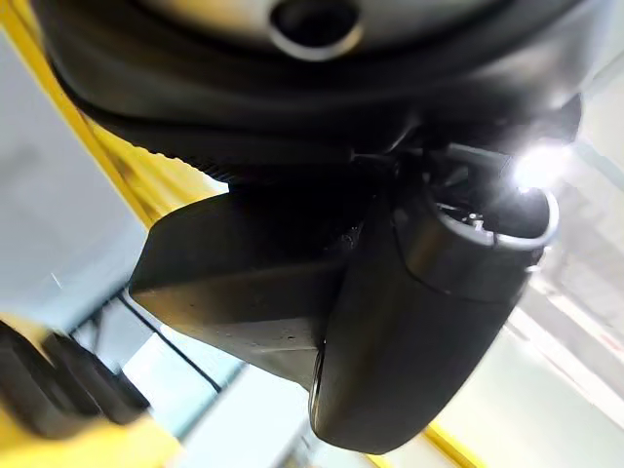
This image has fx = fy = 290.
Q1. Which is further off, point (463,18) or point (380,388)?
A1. Point (380,388)

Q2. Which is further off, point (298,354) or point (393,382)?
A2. Point (298,354)

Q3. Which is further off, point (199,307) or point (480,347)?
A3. Point (199,307)

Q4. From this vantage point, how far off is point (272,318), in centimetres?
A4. 9.1 cm

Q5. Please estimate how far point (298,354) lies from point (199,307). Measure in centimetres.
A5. 3.7 cm

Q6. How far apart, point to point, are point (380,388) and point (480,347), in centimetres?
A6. 2.9 cm

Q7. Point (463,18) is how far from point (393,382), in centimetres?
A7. 7.9 cm

